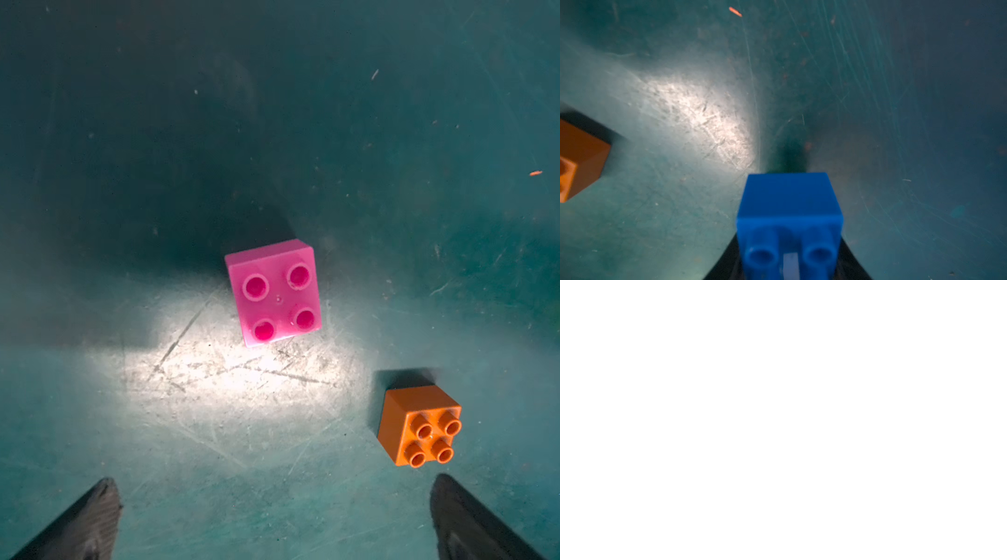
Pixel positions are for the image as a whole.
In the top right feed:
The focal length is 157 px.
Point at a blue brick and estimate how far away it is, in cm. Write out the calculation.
Pixel: (789, 201)
Edge pixels: (736, 226), (842, 226)
Size in pixels = 842 - 736 = 106 px
Real size: about 4.1 cm
Distance from the camera = focal length * real size / size in pixels = 157 * 4.1 / 106 = 6.1 cm
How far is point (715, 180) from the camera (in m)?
0.11
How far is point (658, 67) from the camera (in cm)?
8.2
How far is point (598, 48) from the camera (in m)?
0.08
